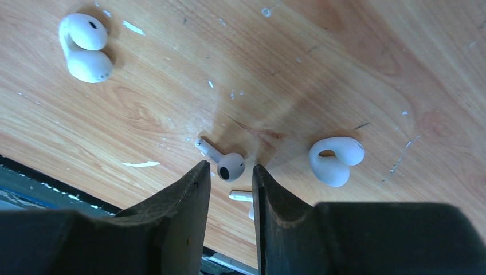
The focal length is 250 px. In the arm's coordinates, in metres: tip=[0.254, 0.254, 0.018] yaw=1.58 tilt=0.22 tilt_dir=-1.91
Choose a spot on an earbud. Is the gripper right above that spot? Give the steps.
Earbud: at (329, 166)
Where the gripper would land: (230, 165)
Error right in the picture ~ 0.053 m
Error up in the picture ~ 0.021 m
Picture right, in the arm's axes = (cos(yaw), sin(yaw)) = (cos(1.58), sin(1.58)) = (-0.009, 1.000)
Picture up, in the arm's axes = (-sin(yaw), cos(yaw)) = (-1.000, -0.009)
Move = error right * picture right + error up * picture up = 0.053 * (-0.009, 1.000) + 0.021 * (-1.000, -0.009) = (-0.021, 0.053) m
Goal = tip + move = (0.254, 0.254) + (-0.021, 0.053) = (0.233, 0.307) m
Distance to move = sqrt((-0.021)**2 + 0.053**2) = 0.057 m
Lined up (within 0.02 m)? 0.057 >= 0.02, so no
